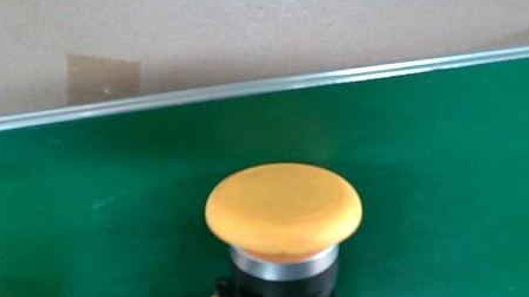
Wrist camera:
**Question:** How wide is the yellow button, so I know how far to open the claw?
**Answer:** 0.039 m

